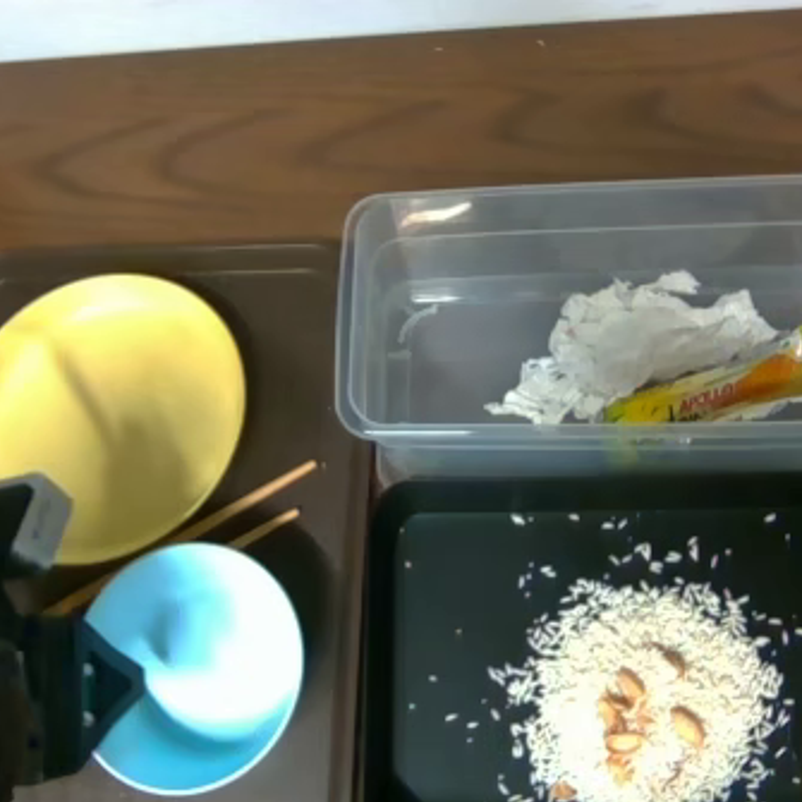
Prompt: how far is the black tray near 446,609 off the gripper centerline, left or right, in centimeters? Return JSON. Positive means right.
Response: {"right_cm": 2.3}

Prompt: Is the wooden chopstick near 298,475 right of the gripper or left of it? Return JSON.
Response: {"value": "left"}

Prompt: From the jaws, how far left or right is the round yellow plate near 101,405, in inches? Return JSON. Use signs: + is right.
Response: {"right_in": -7.5}

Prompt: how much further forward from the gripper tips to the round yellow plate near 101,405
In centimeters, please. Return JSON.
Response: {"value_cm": 37.5}

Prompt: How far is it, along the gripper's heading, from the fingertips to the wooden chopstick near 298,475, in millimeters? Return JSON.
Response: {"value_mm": 332}

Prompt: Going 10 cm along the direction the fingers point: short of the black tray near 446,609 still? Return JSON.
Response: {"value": true}

